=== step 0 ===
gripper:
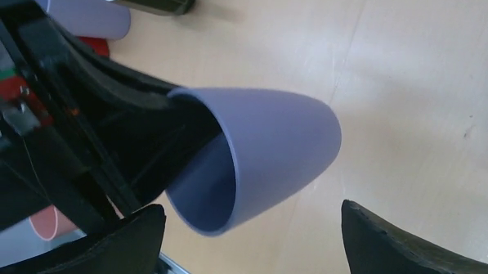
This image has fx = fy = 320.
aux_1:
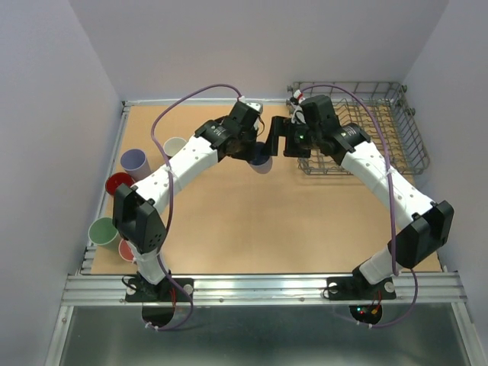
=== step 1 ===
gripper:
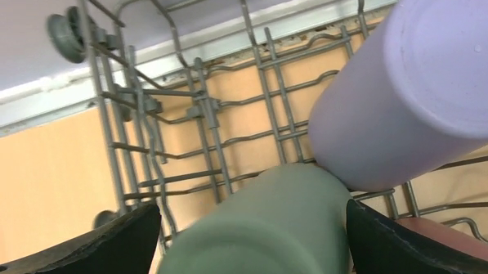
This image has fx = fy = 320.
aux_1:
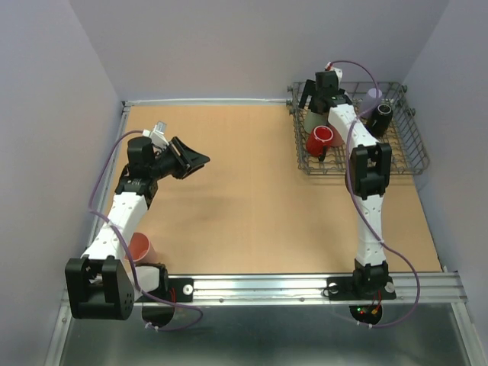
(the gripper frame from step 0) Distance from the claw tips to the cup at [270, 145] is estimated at 3.2 centimeters.
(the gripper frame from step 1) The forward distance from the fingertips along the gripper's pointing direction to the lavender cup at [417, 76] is 1.1 centimeters.
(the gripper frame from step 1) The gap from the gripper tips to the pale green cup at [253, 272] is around 5.2 centimeters.
